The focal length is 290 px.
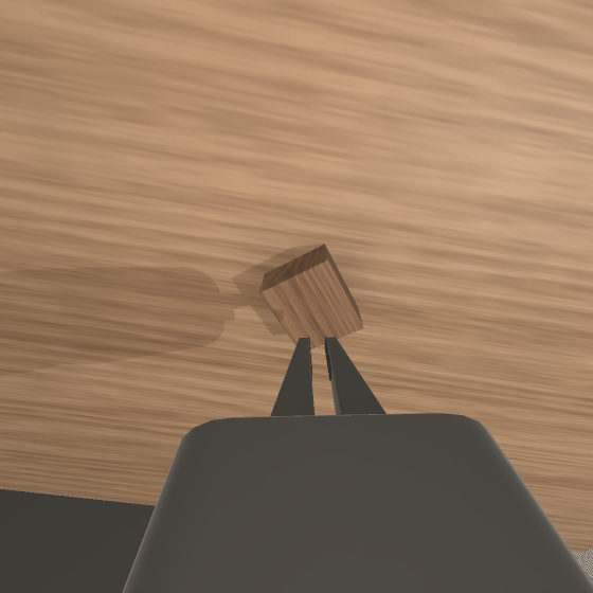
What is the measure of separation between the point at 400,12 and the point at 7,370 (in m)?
0.37

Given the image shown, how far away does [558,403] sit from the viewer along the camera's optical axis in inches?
10.04

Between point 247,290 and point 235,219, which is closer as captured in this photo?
point 235,219

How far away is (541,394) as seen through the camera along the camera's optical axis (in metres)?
0.25

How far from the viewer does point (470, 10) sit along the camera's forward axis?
130 millimetres

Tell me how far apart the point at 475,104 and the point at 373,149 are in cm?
5.3

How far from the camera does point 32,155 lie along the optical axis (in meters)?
0.17

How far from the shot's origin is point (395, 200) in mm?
172

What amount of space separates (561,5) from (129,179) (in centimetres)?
22.5

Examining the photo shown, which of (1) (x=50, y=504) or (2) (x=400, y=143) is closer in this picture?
(2) (x=400, y=143)

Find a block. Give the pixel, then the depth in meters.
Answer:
[311,298], 0.176 meters

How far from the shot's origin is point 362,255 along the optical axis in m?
0.19

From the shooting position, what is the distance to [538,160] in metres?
0.16

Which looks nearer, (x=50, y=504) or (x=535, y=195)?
(x=535, y=195)

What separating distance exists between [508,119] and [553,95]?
0.81 inches

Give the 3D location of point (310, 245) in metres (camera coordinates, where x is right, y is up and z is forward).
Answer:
(0.009, 0.033, 0.188)

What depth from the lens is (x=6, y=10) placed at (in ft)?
0.44

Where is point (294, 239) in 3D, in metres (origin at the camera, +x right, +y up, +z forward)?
(-0.001, 0.036, 0.186)
